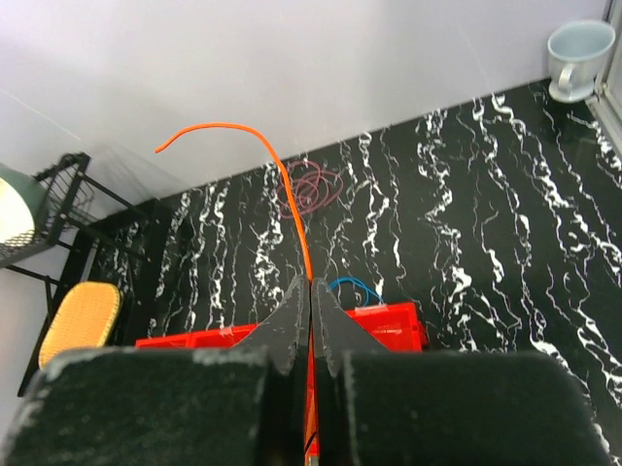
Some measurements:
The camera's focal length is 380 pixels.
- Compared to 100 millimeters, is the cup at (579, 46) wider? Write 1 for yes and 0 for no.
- 0
